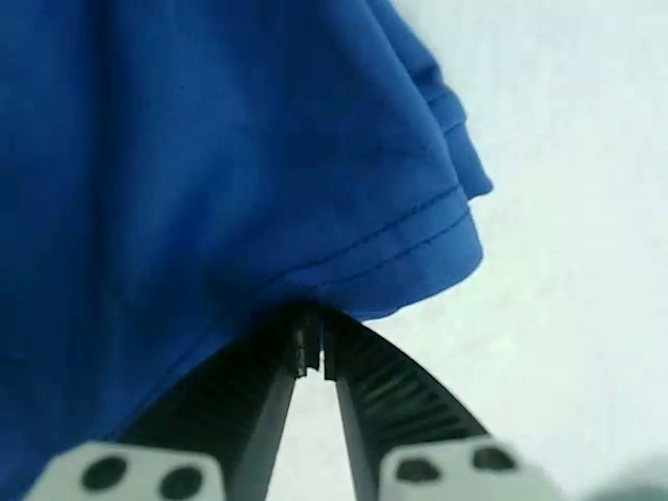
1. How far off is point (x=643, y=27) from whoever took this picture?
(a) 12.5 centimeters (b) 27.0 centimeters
(a) 12.5 centimeters
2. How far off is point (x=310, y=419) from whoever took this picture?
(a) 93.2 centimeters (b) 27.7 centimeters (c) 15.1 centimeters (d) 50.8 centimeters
(c) 15.1 centimeters
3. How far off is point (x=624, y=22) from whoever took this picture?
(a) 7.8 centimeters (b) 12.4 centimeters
(b) 12.4 centimeters
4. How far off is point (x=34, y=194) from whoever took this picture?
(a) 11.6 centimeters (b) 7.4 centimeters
(a) 11.6 centimeters
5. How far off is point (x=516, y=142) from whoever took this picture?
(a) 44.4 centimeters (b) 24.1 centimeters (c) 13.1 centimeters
(c) 13.1 centimeters
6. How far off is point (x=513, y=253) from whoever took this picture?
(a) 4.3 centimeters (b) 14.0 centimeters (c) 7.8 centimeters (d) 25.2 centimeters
(b) 14.0 centimeters
